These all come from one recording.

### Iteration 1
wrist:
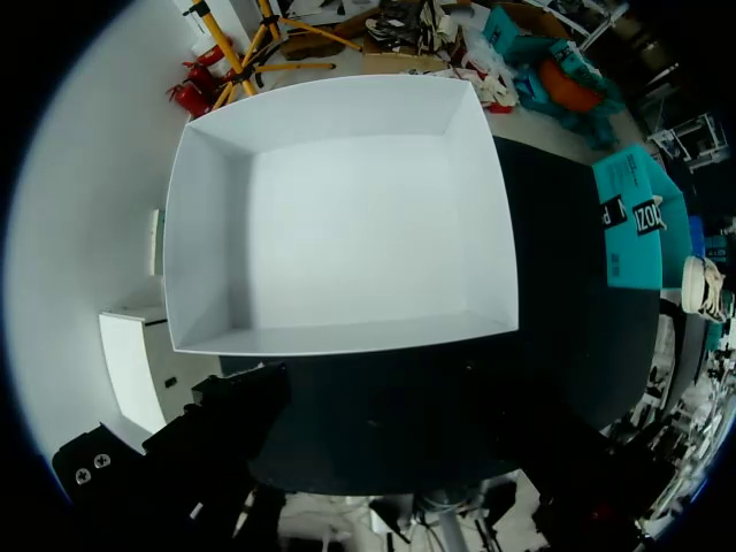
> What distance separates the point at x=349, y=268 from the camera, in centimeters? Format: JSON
{"estimate_cm": 34.0}
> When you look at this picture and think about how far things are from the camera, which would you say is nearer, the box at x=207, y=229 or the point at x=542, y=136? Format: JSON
{"estimate": "box at x=207, y=229"}

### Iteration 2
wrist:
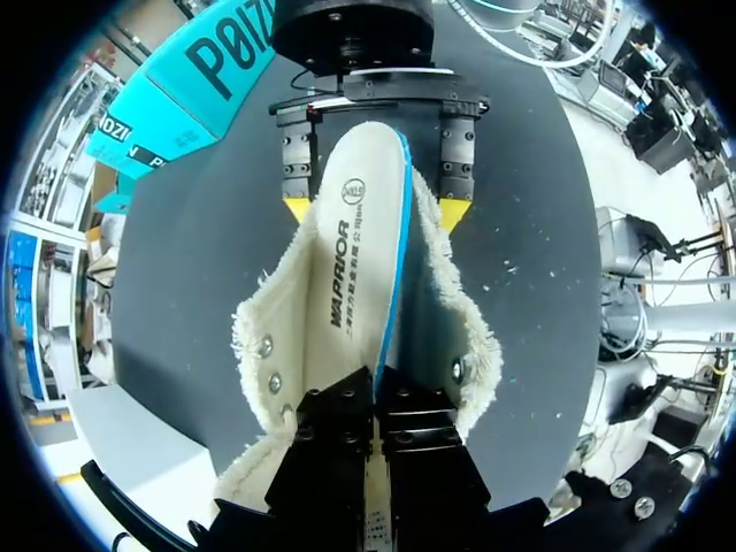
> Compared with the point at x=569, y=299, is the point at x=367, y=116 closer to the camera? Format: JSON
{"estimate": false}
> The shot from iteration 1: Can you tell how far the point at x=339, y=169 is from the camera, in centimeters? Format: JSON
{"estimate_cm": 33.8}
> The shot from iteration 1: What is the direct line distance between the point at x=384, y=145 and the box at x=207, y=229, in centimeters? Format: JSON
{"estimate_cm": 29.6}

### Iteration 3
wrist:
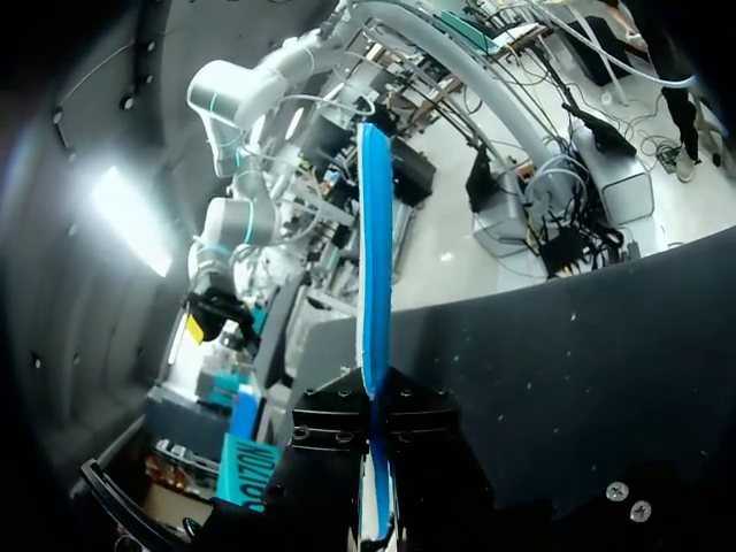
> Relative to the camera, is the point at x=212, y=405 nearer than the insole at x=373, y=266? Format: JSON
{"estimate": false}
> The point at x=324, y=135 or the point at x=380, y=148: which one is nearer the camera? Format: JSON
{"estimate": "point at x=380, y=148"}
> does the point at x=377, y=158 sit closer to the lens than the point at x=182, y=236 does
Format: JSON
{"estimate": true}
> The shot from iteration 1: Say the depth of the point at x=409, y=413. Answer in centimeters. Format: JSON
{"estimate_cm": 34.5}

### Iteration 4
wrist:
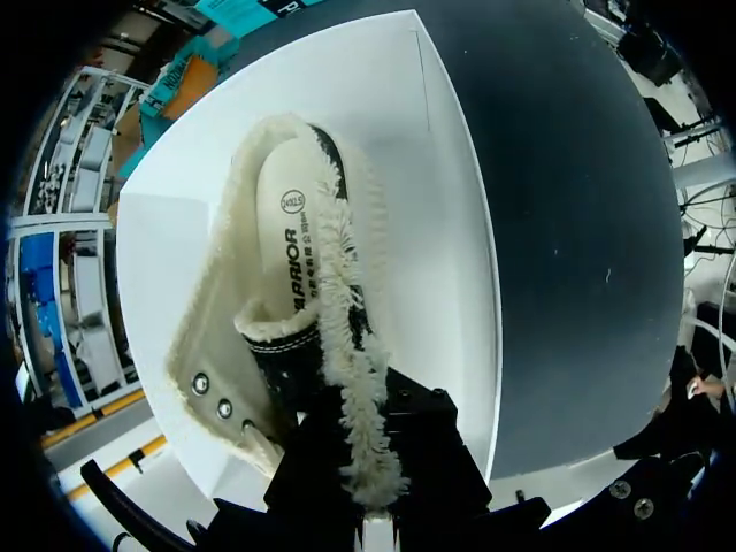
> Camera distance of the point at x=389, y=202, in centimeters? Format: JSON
{"estimate_cm": 20.5}
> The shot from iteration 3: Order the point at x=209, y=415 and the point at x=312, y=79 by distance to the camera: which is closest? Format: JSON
{"estimate": "point at x=209, y=415"}
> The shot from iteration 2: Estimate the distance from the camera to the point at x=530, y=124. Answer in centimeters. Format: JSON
{"estimate_cm": 16.8}
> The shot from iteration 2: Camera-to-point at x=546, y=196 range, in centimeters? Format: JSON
{"estimate_cm": 16.0}
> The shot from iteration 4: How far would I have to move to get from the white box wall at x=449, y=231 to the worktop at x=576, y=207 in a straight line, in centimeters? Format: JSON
{"estimate_cm": 13.8}
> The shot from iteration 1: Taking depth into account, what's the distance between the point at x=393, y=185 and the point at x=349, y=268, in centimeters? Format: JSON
{"estimate_cm": 13.9}
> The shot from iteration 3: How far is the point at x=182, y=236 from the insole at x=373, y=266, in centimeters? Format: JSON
{"estimate_cm": 463.5}
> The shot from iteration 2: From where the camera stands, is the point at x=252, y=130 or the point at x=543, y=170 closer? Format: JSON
{"estimate": "point at x=543, y=170"}
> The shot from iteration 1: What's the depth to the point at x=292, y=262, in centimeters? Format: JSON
{"estimate_cm": 33.9}
